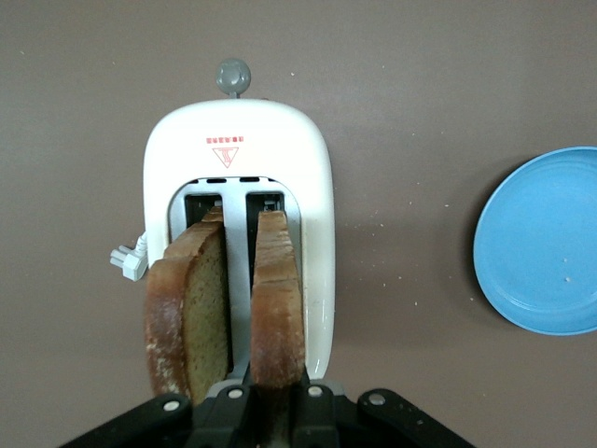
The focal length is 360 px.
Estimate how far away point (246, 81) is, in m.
0.244
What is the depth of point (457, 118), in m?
0.374
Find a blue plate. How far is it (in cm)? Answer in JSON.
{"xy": [535, 237], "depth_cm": 38.6}
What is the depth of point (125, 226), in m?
0.406
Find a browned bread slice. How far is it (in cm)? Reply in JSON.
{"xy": [276, 301], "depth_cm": 12.0}
